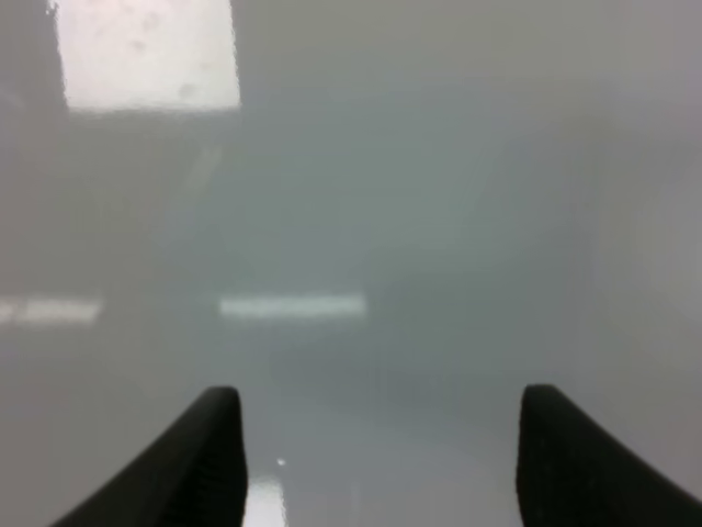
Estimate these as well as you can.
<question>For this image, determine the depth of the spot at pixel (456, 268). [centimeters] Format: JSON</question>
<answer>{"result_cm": 23.6}</answer>
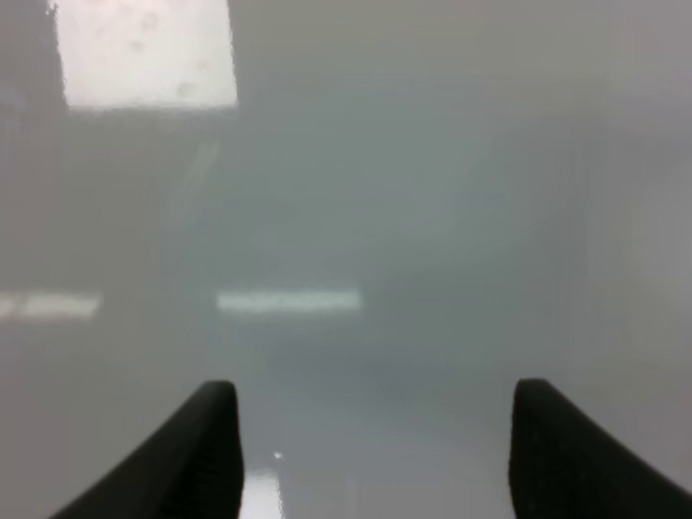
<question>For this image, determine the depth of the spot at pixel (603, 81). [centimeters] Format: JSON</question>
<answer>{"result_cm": 22.9}</answer>
